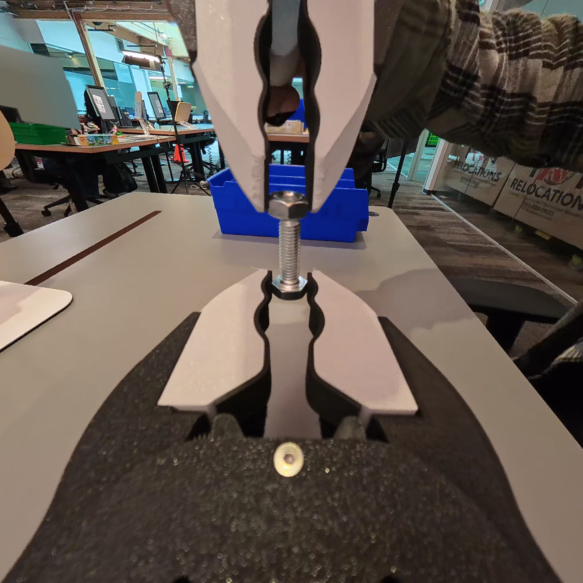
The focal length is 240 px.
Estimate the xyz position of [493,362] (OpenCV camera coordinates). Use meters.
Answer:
(0.204, 0.072, 0.247)

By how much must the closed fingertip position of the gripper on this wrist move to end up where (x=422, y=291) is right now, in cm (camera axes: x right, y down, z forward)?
(18.7, 1.0, 20.4)

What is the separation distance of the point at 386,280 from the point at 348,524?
0.359m

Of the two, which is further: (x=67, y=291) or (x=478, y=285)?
(x=478, y=285)

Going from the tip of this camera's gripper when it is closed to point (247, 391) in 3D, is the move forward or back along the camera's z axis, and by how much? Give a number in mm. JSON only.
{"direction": "back", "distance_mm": 76}

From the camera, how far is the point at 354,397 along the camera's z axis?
0.215 ft

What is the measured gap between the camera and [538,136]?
0.238m

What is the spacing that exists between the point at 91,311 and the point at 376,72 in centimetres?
35.2

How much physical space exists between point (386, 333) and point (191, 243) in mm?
442

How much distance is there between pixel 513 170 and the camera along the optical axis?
2588 millimetres

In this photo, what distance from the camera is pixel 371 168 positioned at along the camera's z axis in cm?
207.1

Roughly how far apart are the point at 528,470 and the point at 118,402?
255 millimetres

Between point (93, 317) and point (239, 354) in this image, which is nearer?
point (239, 354)

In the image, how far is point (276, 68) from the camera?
0.136m

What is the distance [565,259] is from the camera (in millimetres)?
2088

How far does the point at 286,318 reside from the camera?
294 mm

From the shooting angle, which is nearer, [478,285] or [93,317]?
[93,317]

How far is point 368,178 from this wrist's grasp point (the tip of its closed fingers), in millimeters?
2393

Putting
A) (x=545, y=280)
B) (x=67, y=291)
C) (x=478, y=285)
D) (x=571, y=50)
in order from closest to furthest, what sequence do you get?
(x=571, y=50) → (x=67, y=291) → (x=478, y=285) → (x=545, y=280)

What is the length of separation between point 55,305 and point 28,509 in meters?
0.224

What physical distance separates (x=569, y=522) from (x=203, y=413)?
0.237 metres

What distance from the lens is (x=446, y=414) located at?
0.204 ft

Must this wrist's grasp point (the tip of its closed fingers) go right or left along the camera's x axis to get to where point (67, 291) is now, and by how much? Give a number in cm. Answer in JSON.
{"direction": "left", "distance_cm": 28.7}

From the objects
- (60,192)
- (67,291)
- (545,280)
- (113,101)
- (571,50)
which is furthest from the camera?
(60,192)

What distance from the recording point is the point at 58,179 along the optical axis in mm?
2220

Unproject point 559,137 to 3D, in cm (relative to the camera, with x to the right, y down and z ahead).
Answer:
(26.2, -15.0, 23.8)

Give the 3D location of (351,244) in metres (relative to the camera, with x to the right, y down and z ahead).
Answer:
(0.116, -0.092, 0.474)
